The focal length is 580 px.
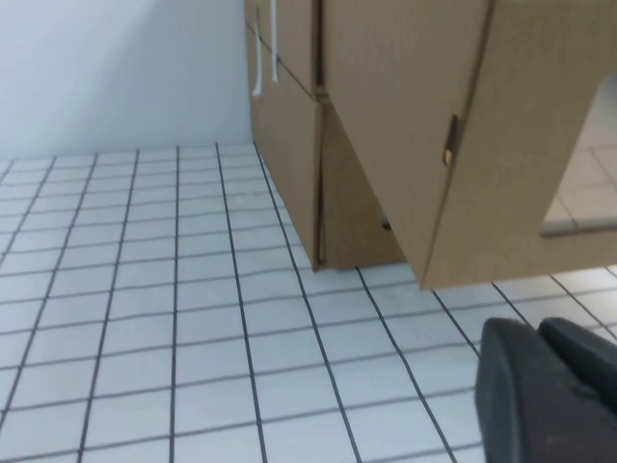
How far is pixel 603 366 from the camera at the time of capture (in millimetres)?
95

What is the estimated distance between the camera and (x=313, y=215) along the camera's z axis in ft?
1.433

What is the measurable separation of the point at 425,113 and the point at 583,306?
0.855 feet

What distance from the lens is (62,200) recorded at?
1.932 ft

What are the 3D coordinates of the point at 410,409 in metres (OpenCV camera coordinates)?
(0.061, 0.097, 0.335)

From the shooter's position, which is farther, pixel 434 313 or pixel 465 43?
pixel 434 313

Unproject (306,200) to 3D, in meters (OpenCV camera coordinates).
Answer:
(0.003, -0.031, 0.454)

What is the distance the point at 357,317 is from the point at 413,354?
2.02 inches

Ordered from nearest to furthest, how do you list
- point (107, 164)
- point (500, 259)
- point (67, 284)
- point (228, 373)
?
point (500, 259)
point (228, 373)
point (67, 284)
point (107, 164)

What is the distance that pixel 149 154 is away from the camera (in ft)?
2.298

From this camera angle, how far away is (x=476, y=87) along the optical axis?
198mm

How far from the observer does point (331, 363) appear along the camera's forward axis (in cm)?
37.0

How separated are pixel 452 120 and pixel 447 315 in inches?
9.00

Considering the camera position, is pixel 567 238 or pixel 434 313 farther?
pixel 434 313

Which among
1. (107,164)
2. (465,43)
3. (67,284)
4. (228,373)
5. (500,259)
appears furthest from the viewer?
(107,164)

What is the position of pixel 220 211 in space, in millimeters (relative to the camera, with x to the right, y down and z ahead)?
(-79, -27, 563)

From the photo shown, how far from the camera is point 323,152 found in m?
0.409

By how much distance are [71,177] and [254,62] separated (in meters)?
0.234

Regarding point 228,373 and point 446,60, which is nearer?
point 446,60

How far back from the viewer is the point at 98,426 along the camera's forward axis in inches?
12.84

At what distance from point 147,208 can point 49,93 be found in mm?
206

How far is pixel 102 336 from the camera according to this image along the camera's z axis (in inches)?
15.61

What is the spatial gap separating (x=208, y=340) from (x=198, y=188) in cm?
25.6
